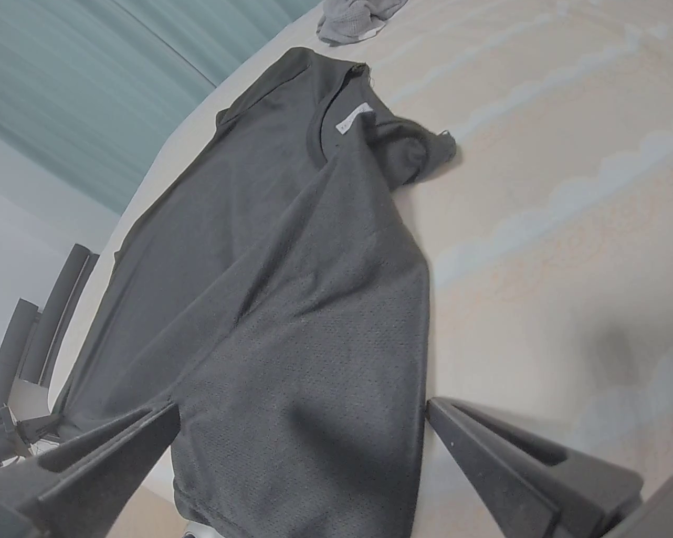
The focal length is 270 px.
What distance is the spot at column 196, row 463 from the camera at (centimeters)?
12.1
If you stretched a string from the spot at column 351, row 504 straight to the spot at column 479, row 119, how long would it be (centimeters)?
19.6
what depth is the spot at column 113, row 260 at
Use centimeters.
55.8
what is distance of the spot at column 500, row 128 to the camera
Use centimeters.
13.0
